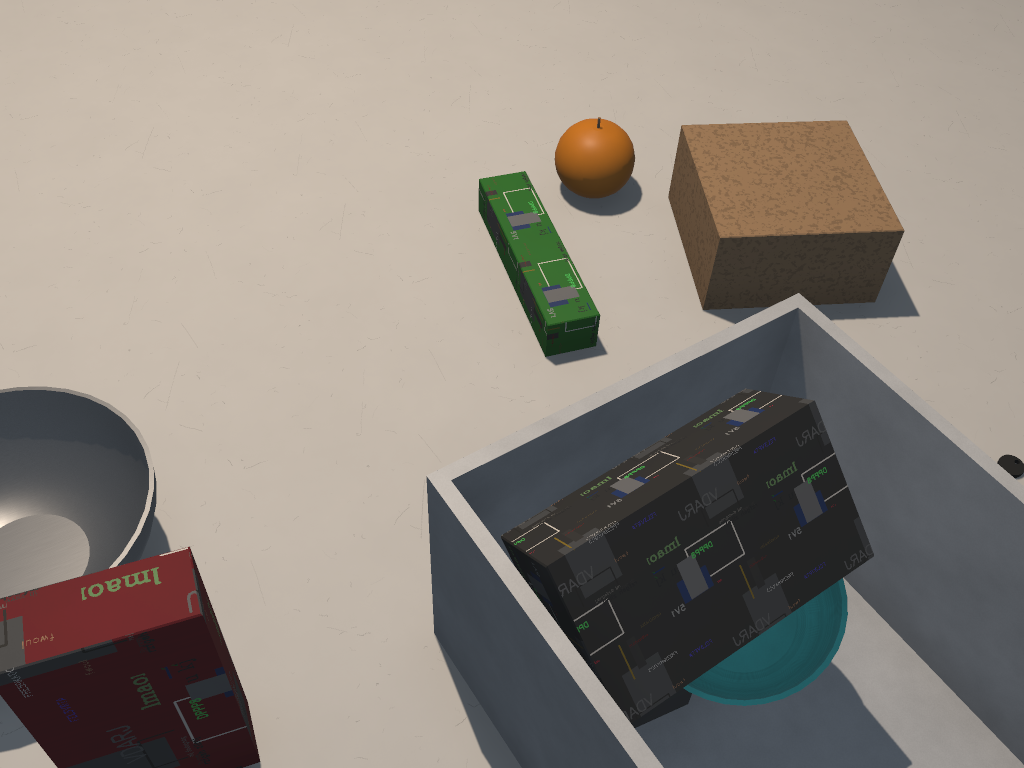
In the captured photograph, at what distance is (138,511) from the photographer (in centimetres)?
67.8

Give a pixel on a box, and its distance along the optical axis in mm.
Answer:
(694, 545), 507 mm

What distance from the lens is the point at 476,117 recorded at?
1.027 metres

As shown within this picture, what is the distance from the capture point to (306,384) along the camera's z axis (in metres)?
0.791

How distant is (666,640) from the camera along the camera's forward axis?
506 millimetres

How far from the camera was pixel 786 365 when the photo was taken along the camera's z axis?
652mm

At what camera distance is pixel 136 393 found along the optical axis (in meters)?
0.779

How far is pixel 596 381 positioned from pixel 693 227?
172mm

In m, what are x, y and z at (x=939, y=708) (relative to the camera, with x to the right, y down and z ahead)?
(0.261, 0.198, 0.632)

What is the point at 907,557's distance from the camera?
0.626 metres

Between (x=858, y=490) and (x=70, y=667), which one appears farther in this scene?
(x=858, y=490)

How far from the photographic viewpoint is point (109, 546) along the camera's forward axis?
683 mm

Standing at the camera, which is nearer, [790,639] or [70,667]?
[70,667]

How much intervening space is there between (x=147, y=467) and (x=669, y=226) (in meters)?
0.497

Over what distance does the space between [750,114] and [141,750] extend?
2.665 ft

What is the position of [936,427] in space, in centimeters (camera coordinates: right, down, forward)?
(23.0, 2.4, 56.2)

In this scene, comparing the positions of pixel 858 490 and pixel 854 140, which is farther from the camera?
pixel 854 140

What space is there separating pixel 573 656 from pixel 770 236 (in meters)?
0.446
